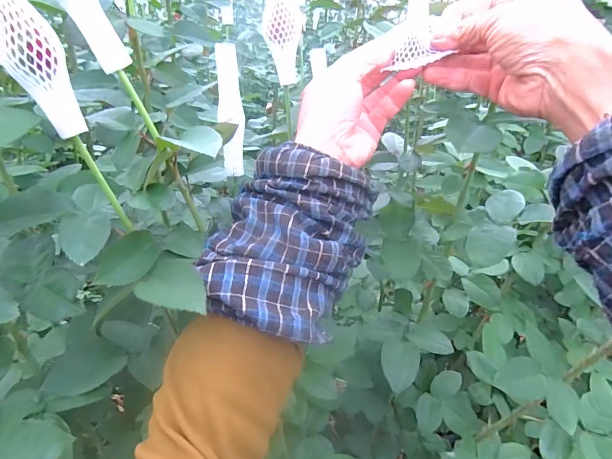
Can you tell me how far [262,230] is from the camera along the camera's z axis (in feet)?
0.817

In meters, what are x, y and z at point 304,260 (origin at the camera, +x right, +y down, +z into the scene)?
(-0.001, 0.019, 0.238)

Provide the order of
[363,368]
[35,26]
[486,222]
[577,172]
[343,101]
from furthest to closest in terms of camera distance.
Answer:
[363,368]
[486,222]
[343,101]
[577,172]
[35,26]

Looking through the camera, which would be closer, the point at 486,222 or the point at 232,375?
the point at 232,375

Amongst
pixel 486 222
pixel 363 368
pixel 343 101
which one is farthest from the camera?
pixel 363 368

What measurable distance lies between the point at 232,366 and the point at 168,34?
0.948 ft

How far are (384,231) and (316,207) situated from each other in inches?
7.04

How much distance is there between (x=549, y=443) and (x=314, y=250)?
0.364 meters

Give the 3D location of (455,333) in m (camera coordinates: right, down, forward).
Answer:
(0.251, 0.175, 0.670)

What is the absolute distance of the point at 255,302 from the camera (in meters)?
0.219

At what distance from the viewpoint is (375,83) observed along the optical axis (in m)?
0.332

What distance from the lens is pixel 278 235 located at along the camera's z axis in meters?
0.243

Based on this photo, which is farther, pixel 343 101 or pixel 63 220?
pixel 343 101

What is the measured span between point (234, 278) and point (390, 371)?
230mm

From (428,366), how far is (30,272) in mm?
438

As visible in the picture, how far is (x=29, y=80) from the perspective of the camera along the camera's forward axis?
17.2 cm

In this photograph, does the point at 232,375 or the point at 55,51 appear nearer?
the point at 55,51

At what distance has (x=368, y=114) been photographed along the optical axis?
1.047 ft

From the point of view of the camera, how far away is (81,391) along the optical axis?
236 millimetres

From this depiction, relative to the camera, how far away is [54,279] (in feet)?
0.713

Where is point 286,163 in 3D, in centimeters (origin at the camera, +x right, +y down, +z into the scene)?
(-1.4, -4.4, 25.2)

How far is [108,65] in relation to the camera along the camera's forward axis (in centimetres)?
22.3

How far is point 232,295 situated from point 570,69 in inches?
8.83
